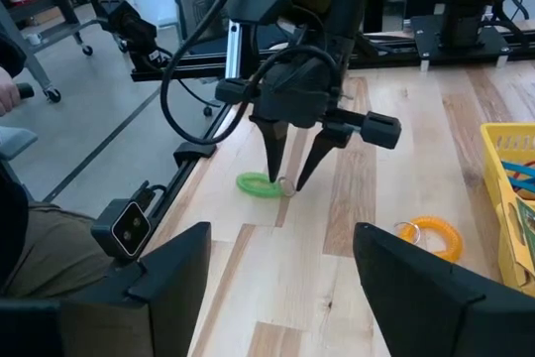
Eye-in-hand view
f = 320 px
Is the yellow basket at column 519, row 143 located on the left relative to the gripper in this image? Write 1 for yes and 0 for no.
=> 0
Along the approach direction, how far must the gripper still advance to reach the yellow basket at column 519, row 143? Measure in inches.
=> Approx. 8.1 inches.
